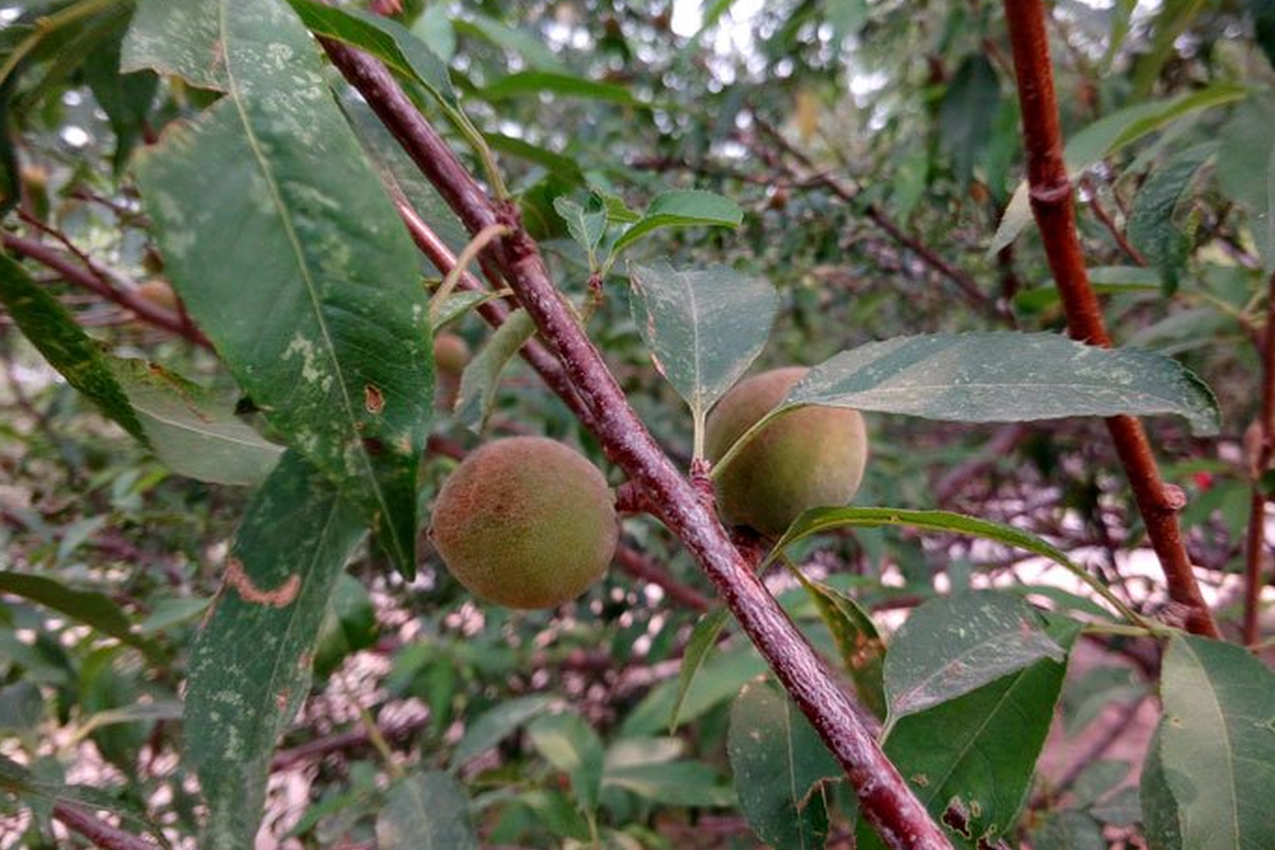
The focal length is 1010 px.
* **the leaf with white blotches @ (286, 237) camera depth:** 4.7 inches
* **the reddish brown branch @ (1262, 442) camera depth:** 10.1 inches
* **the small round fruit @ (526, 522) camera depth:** 7.0 inches
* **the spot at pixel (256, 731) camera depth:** 5.2 inches
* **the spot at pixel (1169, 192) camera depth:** 9.8 inches
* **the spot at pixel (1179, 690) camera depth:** 6.9 inches
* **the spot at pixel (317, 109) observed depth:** 4.8 inches
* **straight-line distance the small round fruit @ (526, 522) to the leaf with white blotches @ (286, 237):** 2.9 inches
